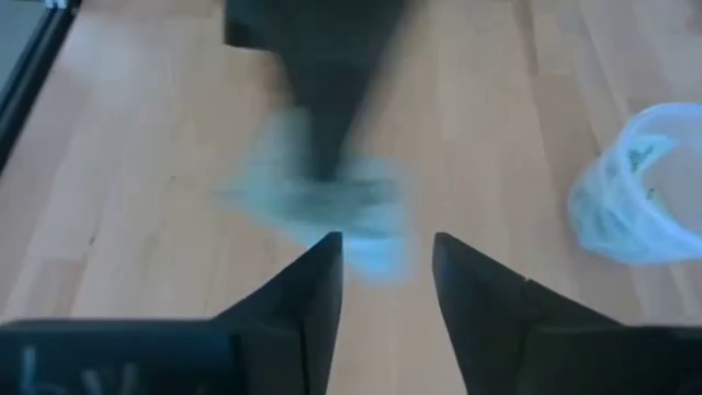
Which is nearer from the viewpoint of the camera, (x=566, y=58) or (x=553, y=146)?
(x=553, y=146)

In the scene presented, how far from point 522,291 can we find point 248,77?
33.4cm

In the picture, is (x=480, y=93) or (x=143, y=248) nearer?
(x=143, y=248)

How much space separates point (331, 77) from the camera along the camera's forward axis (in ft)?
0.35

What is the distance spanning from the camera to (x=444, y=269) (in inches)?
3.69

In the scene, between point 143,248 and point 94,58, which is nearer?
point 143,248

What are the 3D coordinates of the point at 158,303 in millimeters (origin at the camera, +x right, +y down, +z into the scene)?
(-138, 77, 256)

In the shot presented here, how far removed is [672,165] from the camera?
0.27 metres

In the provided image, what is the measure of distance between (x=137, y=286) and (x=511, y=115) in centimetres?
35.4

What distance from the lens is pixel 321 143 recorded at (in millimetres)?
111

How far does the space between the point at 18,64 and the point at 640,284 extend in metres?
0.58

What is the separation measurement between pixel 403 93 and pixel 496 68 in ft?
0.35

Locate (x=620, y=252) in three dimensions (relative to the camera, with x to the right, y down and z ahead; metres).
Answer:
(0.205, 0.042, 0.264)

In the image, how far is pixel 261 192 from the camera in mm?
295

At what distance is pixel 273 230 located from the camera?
0.28 metres

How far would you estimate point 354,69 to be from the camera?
0.11 meters

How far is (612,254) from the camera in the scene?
0.27 metres
